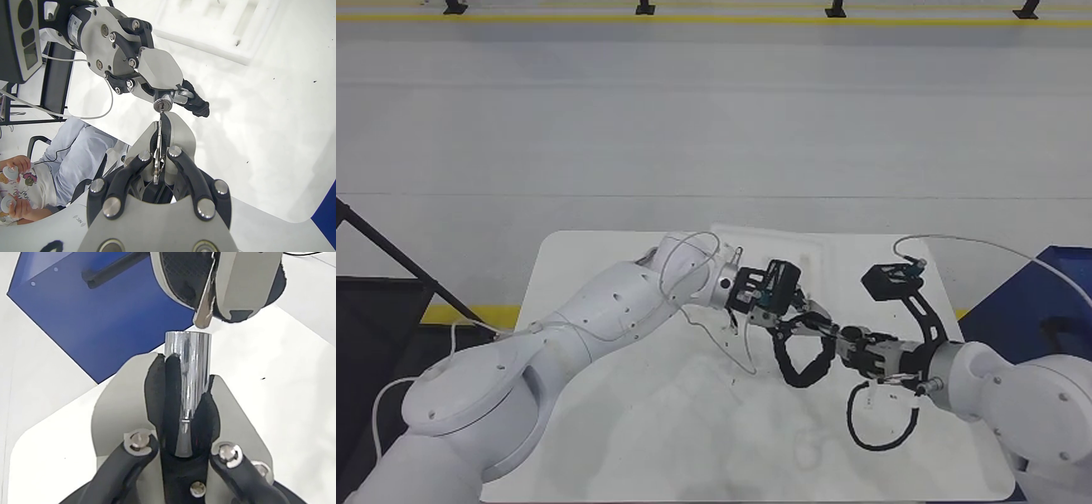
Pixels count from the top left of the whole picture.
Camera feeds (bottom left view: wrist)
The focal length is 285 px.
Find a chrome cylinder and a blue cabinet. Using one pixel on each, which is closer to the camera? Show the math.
Chrome cylinder: at (187, 371), depth ~ 10.9 cm
Blue cabinet: at (83, 284), depth ~ 52.5 cm
Compare the depths: 10.9 < 52.5
Closer: chrome cylinder
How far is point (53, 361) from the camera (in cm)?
190.9
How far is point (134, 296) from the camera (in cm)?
56.8
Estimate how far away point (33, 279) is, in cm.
49.4
